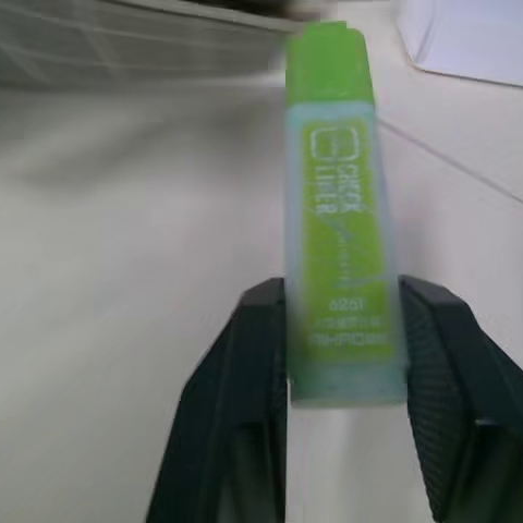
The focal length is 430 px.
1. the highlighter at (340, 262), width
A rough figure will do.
~22mm.
